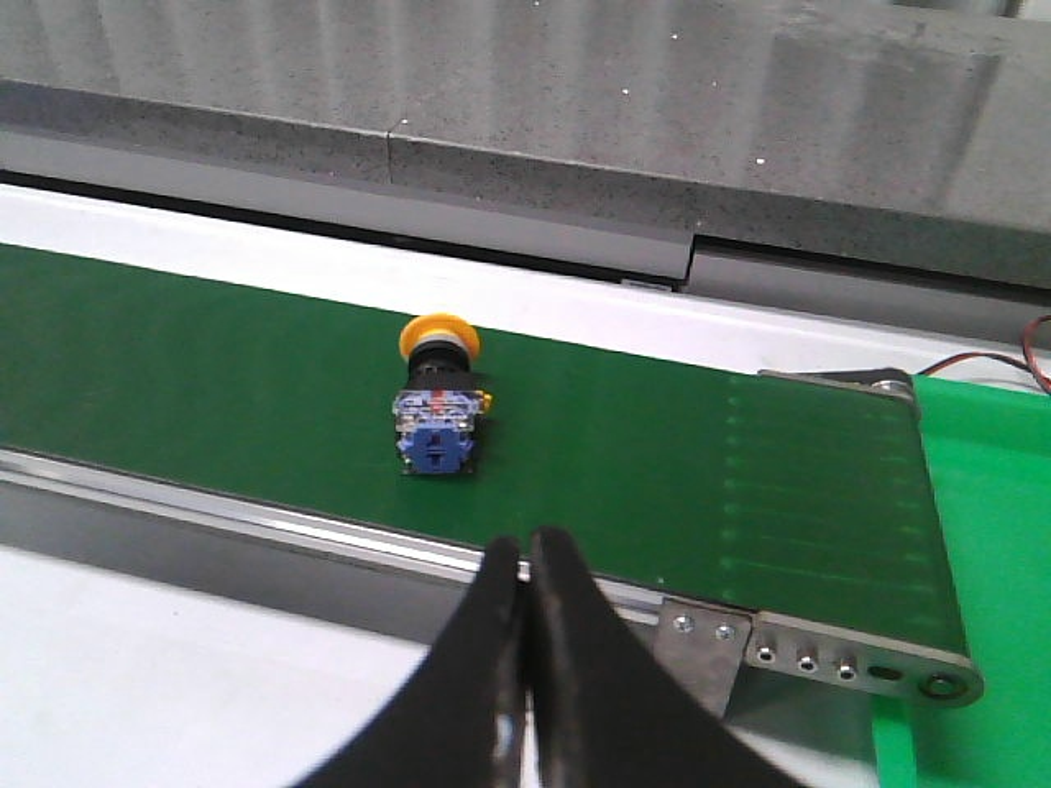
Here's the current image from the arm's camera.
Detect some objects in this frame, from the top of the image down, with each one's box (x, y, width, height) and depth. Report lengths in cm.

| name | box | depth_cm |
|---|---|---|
| green metal tray | [0, 246, 967, 414] | 35.1 |
| green metal tray | [875, 379, 176, 409] | 48.5 |

